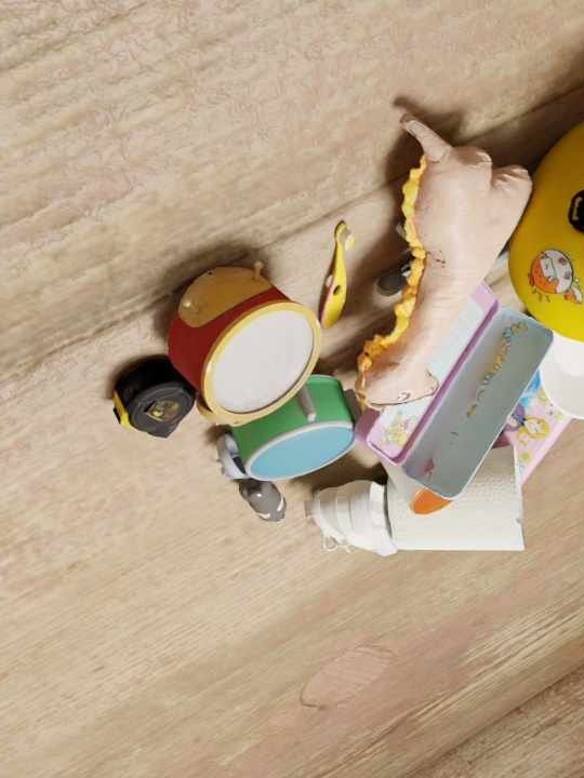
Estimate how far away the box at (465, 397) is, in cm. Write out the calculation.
Edges: (515, 310), (395, 480)
Physical span ≈ 21.6 cm
Apparent span = √((515 - 395)² + (480 - 310)²) = 208 px
Focal length ≈ 990 px
Distance from the camera = focal length · physical span / apparent span = 990 · 21.6 / 208 = 102.8 cm
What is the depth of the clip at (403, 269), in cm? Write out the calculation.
Edges: (396, 229), (509, 249)
Physical span ≈ 11.2 cm
Apparent span = √((509 - 396)² + (249 - 229)²) = 115 px
Distance from the camera = focal length · physical span / apparent span = 990 · 11.2 / 115 = 96.4 cm
